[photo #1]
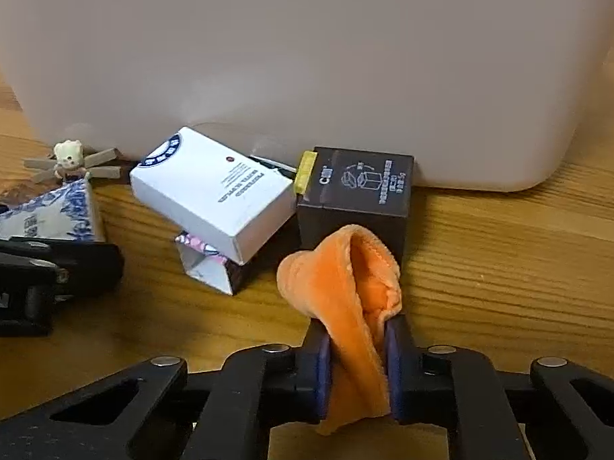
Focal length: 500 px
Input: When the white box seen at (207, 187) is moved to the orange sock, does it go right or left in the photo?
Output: right
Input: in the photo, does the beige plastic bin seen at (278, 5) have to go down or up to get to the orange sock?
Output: down
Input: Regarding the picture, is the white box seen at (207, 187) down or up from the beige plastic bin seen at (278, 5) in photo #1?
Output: down
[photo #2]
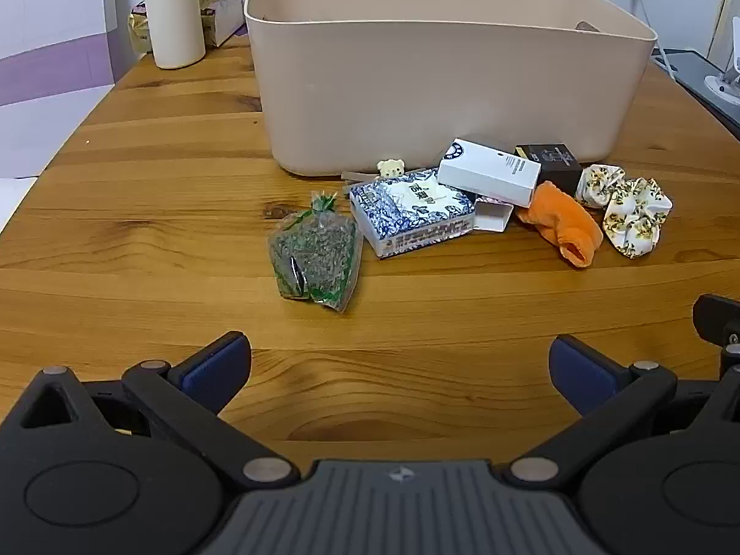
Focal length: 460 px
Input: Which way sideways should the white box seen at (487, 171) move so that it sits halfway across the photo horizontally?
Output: left
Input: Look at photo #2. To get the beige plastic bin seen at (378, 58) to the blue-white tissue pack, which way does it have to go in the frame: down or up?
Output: down
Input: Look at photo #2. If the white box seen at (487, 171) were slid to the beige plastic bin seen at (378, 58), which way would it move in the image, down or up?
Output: up
